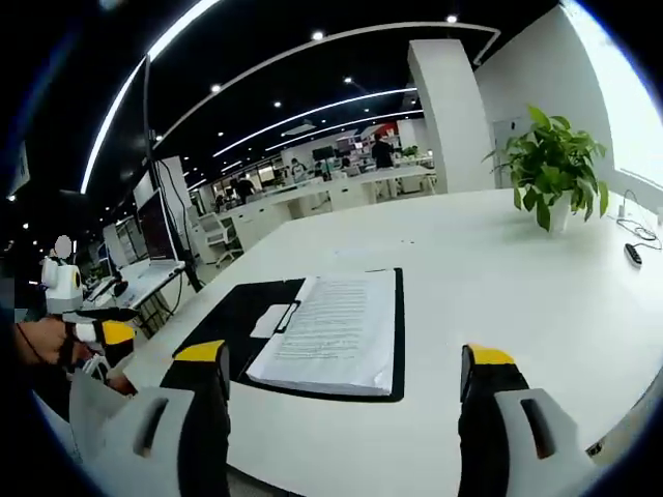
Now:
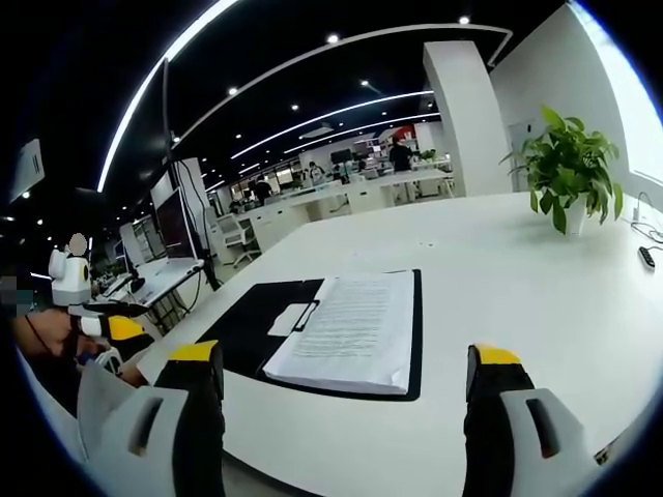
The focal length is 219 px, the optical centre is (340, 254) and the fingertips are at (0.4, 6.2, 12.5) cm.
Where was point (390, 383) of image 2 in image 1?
[373, 384]
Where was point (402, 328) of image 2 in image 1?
[384, 329]
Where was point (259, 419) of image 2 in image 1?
[243, 423]
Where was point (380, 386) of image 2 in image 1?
[363, 388]
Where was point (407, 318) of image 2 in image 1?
[389, 318]
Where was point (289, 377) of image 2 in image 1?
[272, 380]
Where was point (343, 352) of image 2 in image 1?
[325, 354]
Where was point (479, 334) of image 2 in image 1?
[464, 333]
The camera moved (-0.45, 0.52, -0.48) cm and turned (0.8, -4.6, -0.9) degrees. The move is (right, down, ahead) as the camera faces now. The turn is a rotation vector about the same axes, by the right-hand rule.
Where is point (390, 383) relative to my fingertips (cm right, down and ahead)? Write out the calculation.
Match in image 1: (373, 384)
Lens distortion: too large to triangulate
Estimated depth ~ 22.4 cm
Right of the camera ~ 6.0 cm
Down from the camera ~ 15.4 cm
Offset = (right, down, depth) - fingertips = (6.0, 15.4, 22.4) - (0.4, 6.2, 12.5) = (5.6, 9.2, 9.9) cm
Would the fingertips close on that exact spot? no
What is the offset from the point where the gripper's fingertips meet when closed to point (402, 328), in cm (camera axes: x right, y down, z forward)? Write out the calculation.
Match in image 1: (384, 329)
Lens distortion: small
With the camera's turn undone = (384, 329) rotated by (-0.8, 4.6, 0.9) degrees = (402, 335)
Parallax in y = 335 - 328 = 7 px, too small to triangulate
Estimated depth ~ 31.2 cm
Right of the camera ~ 9.5 cm
Down from the camera ~ 11.4 cm
Offset = (right, down, depth) - fingertips = (9.5, 11.4, 31.2) - (0.4, 6.2, 12.5) = (9.1, 5.2, 18.7) cm
Would the fingertips close on that exact spot? no
